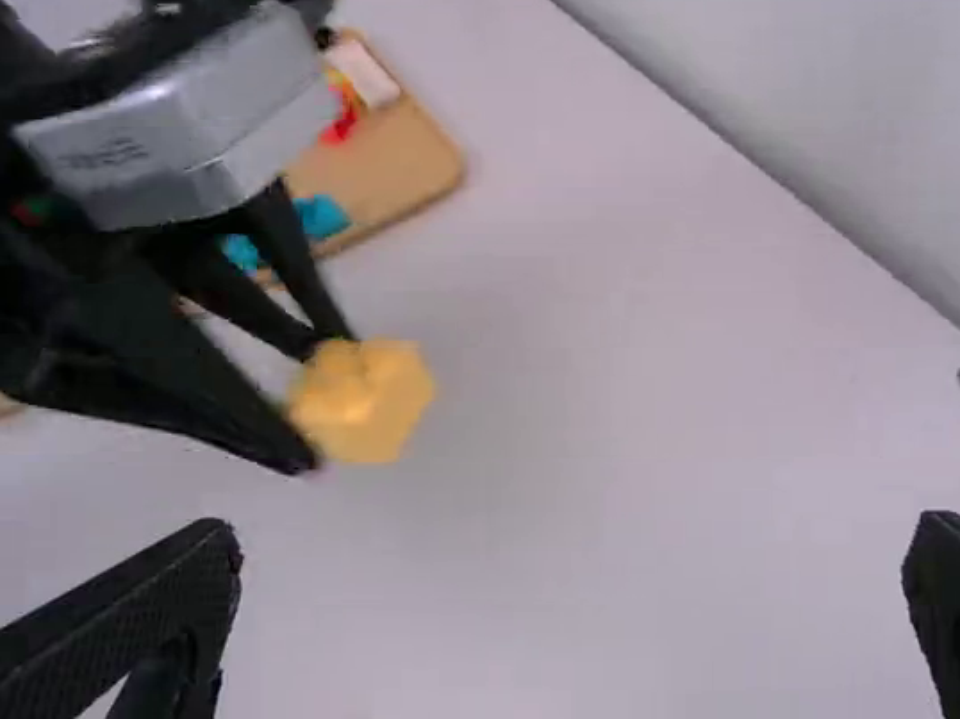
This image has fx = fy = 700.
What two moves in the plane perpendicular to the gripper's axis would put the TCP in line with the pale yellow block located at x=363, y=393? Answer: 60 millimeters to the left, 37 millimeters down.
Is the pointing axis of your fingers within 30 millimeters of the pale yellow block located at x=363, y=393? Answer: Nope.
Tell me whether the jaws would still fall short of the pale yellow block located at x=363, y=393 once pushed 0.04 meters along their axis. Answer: Yep.
